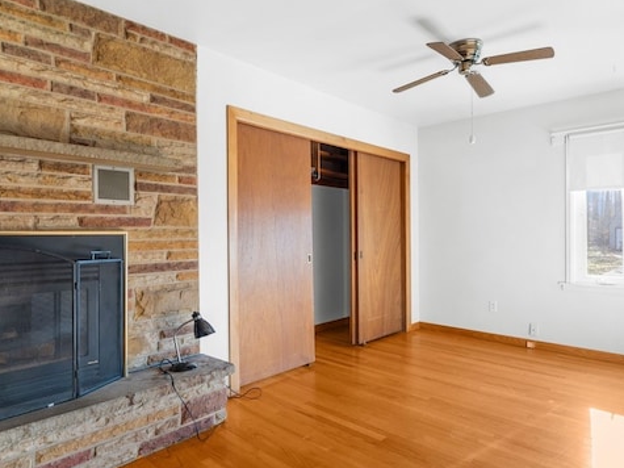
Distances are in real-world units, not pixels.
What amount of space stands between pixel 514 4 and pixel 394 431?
103 inches

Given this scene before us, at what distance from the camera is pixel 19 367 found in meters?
2.04

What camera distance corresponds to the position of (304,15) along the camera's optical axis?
8.40ft

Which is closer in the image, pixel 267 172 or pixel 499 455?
pixel 499 455

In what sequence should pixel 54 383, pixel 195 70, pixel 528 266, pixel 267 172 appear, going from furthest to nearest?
pixel 528 266, pixel 267 172, pixel 195 70, pixel 54 383

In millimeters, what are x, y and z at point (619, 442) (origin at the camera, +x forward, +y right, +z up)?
(2345, 1767, -1198)

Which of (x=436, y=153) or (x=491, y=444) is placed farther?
(x=436, y=153)

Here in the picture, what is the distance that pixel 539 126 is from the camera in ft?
14.2

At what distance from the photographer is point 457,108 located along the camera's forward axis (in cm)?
446

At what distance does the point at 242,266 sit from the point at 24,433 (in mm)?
1767

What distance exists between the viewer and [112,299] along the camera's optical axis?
2404 millimetres

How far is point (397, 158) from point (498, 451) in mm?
3393

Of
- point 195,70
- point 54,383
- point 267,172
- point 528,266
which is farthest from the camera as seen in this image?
point 528,266

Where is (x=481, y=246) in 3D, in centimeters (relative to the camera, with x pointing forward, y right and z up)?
(474, 194, -14)

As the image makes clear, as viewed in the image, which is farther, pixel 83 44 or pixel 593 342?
pixel 593 342

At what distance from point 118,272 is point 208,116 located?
4.22 feet

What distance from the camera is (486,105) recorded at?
4.35m

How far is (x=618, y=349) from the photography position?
384cm

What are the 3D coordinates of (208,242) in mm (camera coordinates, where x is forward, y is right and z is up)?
(2994, -747, -63)

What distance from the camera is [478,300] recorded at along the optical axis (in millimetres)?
4752

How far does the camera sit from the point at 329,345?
4562mm

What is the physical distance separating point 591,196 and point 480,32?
231cm

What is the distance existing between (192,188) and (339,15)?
4.77 ft
